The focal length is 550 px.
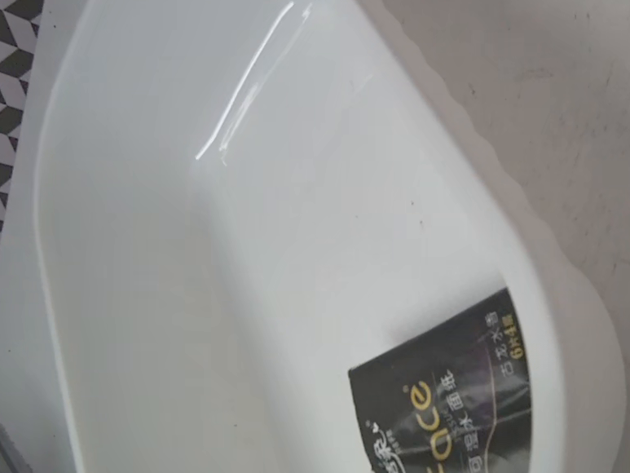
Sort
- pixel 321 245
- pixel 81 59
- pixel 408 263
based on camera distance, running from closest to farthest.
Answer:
pixel 408 263
pixel 321 245
pixel 81 59

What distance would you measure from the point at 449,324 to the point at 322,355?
69mm

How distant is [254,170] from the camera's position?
0.818ft

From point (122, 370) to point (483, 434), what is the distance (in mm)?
145

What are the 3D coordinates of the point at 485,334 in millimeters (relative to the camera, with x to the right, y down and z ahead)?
(46, 25, 139)

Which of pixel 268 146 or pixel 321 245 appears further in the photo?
pixel 268 146

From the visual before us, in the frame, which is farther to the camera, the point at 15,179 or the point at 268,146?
the point at 15,179

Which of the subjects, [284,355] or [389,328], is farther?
[284,355]

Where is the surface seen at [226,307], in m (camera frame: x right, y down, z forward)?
(-0.036, 0.030, 0.248)

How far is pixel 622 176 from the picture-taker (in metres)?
0.130

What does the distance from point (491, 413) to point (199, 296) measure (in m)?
0.151

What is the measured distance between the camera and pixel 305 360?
214mm

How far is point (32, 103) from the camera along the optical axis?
21.77 inches

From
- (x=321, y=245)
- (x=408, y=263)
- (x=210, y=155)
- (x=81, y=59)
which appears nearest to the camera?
(x=408, y=263)

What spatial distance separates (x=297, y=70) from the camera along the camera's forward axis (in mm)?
237

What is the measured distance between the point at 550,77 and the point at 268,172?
0.418ft

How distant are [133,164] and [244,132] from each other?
49 mm

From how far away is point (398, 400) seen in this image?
15.7 centimetres

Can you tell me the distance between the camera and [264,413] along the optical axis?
22.5 centimetres

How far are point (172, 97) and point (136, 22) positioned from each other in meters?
0.031

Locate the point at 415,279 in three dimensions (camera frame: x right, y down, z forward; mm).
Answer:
(35, 14, 180)

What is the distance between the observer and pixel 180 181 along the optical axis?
0.885 ft

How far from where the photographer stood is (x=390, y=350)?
0.164m
